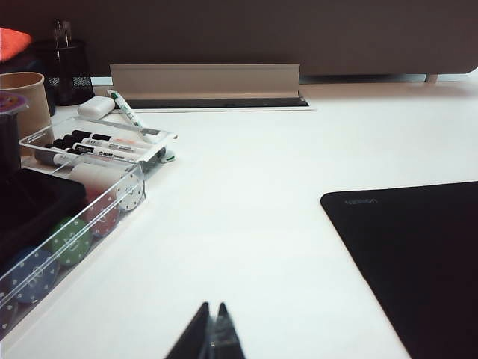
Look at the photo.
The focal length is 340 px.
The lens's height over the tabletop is 22.1 centimeters.
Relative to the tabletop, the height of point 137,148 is 2.4 centimeters.
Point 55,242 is 3.7 centimeters above the tabletop.
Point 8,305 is 2.0 centimeters above the tabletop.
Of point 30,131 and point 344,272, point 30,131 is higher.
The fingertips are 13.8 centimeters off the tabletop.
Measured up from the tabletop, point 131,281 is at 0.0 centimeters.
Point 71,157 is 3.2 centimeters above the tabletop.
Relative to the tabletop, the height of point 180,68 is 5.0 centimeters.
